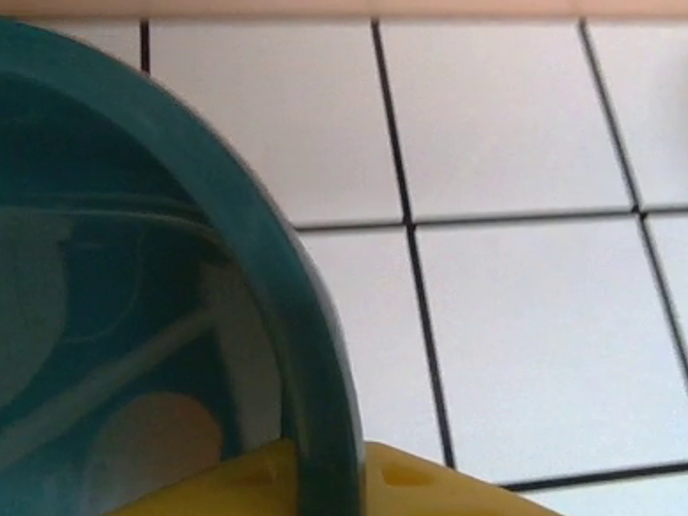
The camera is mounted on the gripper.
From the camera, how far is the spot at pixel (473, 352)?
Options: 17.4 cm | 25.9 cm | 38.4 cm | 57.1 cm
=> 25.9 cm
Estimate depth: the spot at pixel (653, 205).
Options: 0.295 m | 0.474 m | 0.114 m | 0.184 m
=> 0.295 m
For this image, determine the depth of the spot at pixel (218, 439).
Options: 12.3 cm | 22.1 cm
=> 12.3 cm
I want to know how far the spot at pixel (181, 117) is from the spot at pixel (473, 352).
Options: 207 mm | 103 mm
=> 207 mm
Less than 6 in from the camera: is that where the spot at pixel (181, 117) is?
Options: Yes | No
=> Yes
